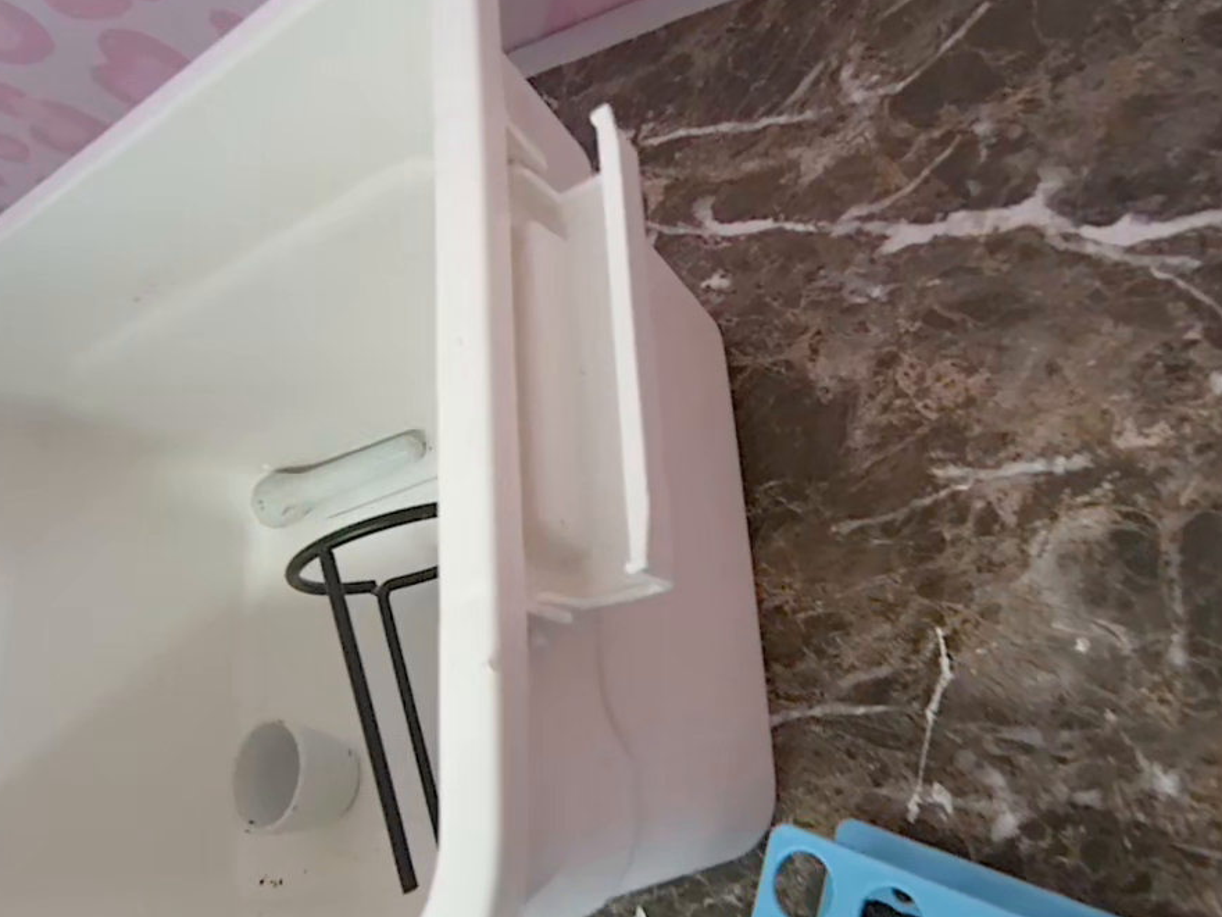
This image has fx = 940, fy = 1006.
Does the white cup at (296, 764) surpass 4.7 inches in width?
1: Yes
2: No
2: No
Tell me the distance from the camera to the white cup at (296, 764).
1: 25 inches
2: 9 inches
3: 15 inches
3: 15 inches
